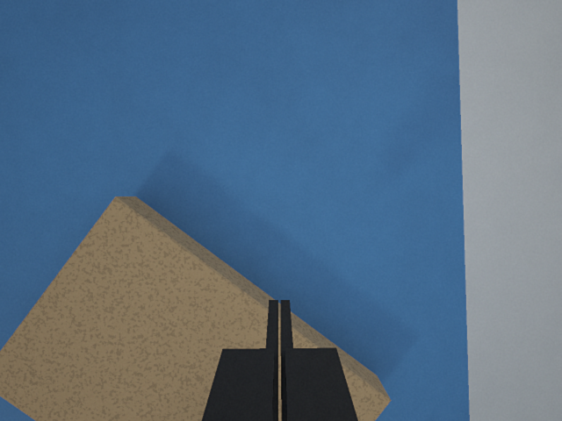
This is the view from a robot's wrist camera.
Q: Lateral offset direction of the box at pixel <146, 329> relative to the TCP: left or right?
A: The lateral correction needed for the box at pixel <146, 329> is to the left.
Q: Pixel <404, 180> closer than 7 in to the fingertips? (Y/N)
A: Y
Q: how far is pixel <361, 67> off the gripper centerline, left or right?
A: Measured left/right from the fingertips, pixel <361, 67> sits 1.8 in right.
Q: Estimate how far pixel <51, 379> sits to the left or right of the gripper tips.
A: Measured sideways from the fingers, the position of pixel <51, 379> is 4.3 in left.
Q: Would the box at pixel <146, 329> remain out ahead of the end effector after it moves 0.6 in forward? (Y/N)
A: Y
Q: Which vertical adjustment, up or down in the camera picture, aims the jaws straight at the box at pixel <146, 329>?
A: The gripper, to aim squarely at the box at pixel <146, 329>, must move in the image down.
